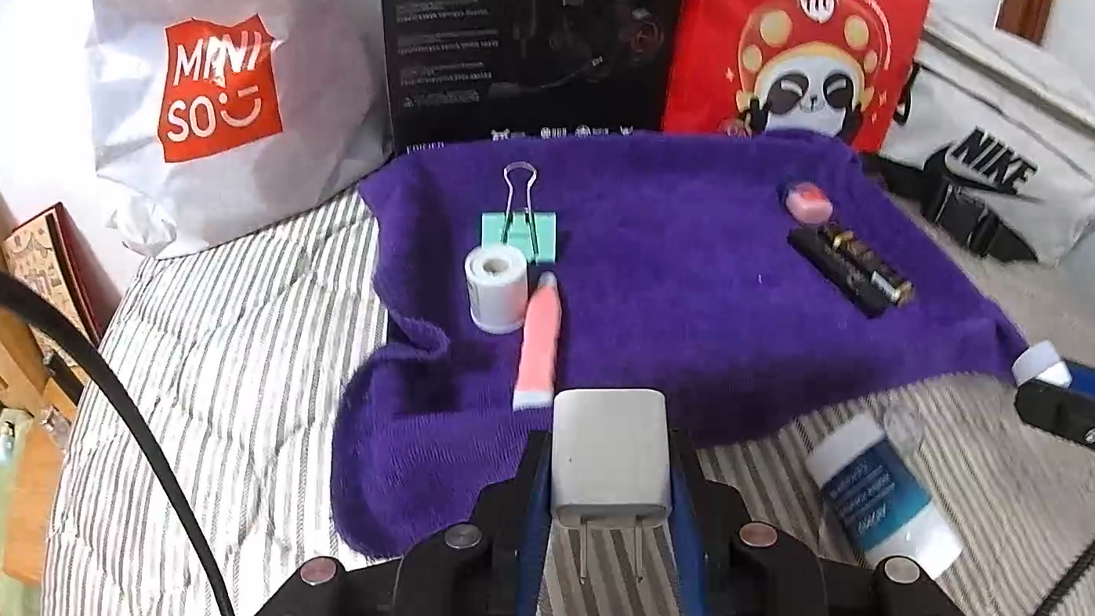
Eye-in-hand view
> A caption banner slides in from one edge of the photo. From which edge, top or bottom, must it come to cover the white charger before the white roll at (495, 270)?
bottom
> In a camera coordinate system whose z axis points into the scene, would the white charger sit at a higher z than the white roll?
no
